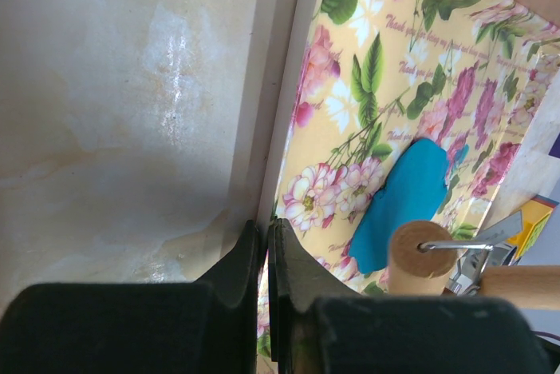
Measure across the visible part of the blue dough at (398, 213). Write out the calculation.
Actual size: about 9.7 cm
Endpoints: (360, 271), (441, 149)
Size in pixels = sqrt((441 - 360)^2 + (271 - 149)^2) = 146 px
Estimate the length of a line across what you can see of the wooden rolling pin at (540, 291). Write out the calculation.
Actual size: about 2.2 cm
Endpoints: (540, 266), (540, 308)
Size in pixels = 308 - 266 = 42 px
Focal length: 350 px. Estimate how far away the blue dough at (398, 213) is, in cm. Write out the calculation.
Depth = focal length * actual size / size in pixels = 350 * 9.7 / 146 = 23.3 cm
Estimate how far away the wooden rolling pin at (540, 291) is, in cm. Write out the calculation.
Depth = focal length * actual size / size in pixels = 350 * 2.2 / 42 = 18.3 cm
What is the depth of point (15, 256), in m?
0.095
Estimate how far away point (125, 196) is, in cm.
10.9
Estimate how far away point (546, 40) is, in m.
0.259
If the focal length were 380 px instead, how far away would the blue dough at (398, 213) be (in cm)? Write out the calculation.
Depth = focal length * actual size / size in pixels = 380 * 9.7 / 146 = 25.2 cm
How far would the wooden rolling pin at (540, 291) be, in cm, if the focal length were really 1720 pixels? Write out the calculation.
Depth = focal length * actual size / size in pixels = 1720 * 2.2 / 42 = 90.1 cm
